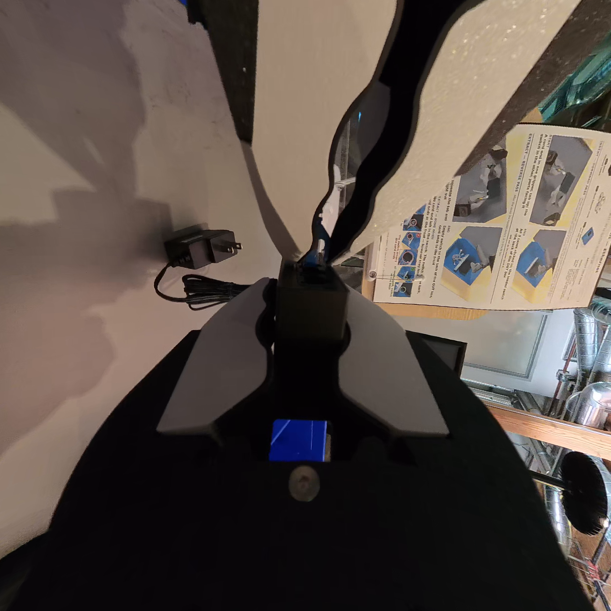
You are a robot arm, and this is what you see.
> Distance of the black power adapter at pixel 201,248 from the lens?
about 238 mm
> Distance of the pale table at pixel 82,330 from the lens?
about 193 mm
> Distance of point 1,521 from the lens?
about 170 mm
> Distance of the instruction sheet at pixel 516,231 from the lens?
about 420 mm
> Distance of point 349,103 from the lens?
about 61 mm
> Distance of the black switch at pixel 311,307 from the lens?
about 84 mm
